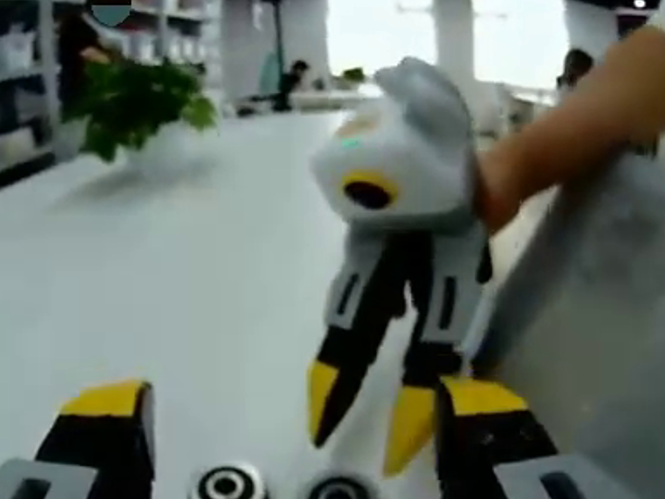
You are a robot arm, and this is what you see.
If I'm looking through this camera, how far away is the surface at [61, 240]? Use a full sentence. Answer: The distance between the lens and the surface at [61, 240] is 18.5 in.
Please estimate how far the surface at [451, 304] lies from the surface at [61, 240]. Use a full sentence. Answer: From the surface at [451, 304] to the surface at [61, 240] it is 22.4 in.
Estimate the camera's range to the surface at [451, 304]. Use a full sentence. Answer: By my estimate, the surface at [451, 304] is 6.7 in from the camera.
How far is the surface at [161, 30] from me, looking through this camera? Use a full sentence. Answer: The surface at [161, 30] appears at a camera distance of 109.5 in.
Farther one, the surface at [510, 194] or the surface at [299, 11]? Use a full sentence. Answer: When the surface at [510, 194] and the surface at [299, 11] are compared by camera distance, the farther is the surface at [299, 11].
